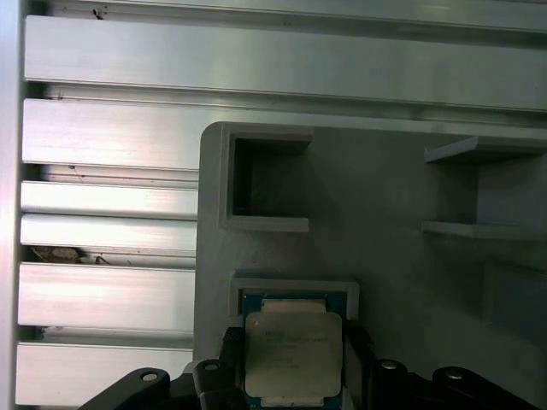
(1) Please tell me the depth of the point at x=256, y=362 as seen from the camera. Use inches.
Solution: Approx. 5.8 inches
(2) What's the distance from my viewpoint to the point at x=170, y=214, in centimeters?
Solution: Approx. 16.5 centimeters
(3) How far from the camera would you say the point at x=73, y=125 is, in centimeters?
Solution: Approx. 16.2 centimeters
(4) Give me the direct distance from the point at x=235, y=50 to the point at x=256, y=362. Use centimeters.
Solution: Approx. 14.5 centimeters
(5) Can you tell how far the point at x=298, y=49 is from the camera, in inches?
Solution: Approx. 6.5 inches
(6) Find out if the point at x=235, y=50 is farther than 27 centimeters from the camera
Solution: No
